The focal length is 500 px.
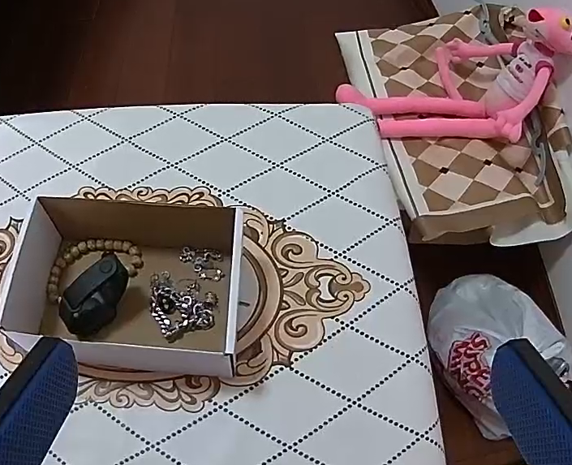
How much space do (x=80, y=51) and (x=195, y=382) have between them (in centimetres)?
117.3

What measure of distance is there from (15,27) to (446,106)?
1.285m

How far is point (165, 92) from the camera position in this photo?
3.906 feet

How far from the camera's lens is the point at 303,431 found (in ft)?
1.250

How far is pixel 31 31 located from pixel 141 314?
4.206 ft

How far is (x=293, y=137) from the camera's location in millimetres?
533

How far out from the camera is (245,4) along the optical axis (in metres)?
1.396

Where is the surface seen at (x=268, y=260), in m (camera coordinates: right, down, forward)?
(-0.016, 0.026, 0.458)

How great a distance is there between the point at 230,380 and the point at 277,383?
3.9cm

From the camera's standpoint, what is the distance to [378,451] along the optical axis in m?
0.375

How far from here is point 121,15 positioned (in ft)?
4.403

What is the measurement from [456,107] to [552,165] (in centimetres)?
20.7

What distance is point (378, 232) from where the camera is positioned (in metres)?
0.479

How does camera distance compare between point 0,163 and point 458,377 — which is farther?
point 458,377

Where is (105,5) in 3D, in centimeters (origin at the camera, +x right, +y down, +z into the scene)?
(-56.2, -69.9, 136.9)

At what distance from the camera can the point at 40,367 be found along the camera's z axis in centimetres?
9.4

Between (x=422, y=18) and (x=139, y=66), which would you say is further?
(x=422, y=18)

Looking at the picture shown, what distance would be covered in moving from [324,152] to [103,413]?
338 millimetres

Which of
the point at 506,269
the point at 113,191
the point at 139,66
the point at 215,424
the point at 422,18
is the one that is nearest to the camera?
the point at 215,424

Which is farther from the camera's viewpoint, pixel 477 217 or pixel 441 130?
pixel 441 130

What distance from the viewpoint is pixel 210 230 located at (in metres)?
0.427

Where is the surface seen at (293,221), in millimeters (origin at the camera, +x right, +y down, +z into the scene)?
(7, -10, 480)

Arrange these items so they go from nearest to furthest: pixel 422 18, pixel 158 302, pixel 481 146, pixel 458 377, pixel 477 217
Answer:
pixel 158 302 → pixel 458 377 → pixel 477 217 → pixel 481 146 → pixel 422 18
